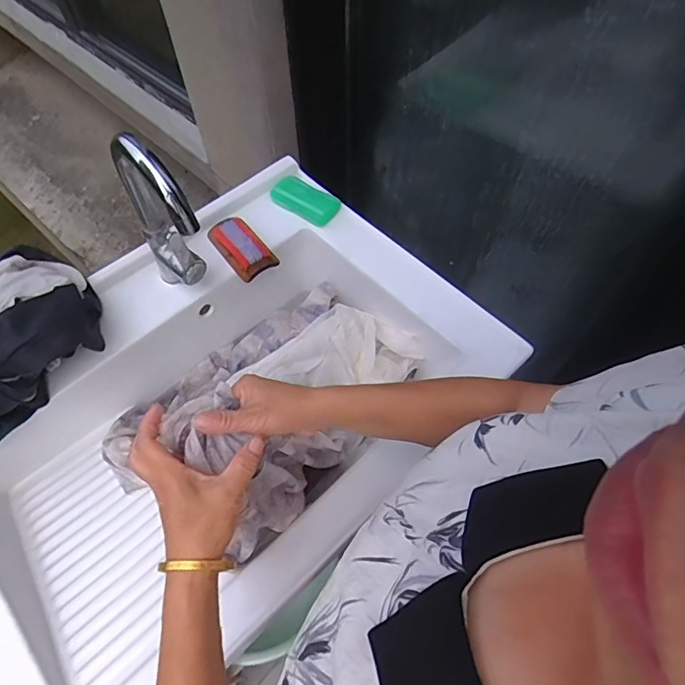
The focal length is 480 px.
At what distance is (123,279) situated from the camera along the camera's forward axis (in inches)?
27.05

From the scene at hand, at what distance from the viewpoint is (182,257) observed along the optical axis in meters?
0.618

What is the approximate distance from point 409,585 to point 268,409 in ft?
0.715

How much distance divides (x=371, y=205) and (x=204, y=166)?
56.7 cm

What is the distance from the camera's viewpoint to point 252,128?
0.913 m

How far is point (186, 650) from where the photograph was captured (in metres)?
0.335

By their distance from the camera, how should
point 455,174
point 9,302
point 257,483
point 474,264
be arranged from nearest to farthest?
point 257,483
point 9,302
point 455,174
point 474,264

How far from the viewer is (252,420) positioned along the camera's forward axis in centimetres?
43.8

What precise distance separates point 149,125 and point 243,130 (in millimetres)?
627

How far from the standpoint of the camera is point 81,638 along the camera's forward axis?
1.672 feet

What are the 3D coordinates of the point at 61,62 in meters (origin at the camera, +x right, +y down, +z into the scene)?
(-0.915, -0.911, 1.566)

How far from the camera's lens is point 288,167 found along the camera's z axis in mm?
771

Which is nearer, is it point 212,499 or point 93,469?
point 212,499

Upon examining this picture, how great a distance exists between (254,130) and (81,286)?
0.453m

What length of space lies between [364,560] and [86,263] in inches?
67.00

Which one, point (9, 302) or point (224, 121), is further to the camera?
point (224, 121)

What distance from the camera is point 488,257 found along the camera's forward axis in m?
0.798

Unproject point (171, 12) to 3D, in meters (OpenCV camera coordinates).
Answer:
(-0.319, -0.615, 0.897)

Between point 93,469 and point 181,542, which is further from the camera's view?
point 93,469

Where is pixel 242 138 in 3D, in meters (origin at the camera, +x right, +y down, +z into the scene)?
(-0.203, -0.415, 0.977)

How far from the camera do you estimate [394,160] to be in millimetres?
812

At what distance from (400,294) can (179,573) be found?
1.466 ft

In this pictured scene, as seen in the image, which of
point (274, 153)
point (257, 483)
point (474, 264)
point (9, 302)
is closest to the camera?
point (257, 483)
